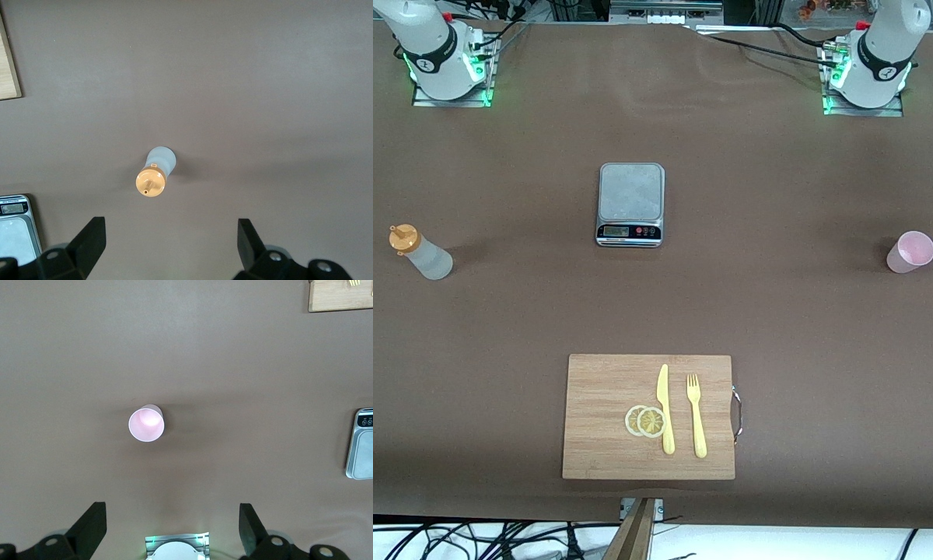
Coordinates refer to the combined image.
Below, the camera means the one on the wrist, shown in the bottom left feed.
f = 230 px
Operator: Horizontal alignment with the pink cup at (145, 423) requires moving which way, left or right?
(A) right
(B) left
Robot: (B)
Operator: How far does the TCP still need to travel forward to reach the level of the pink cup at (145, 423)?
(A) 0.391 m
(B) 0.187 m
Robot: (A)
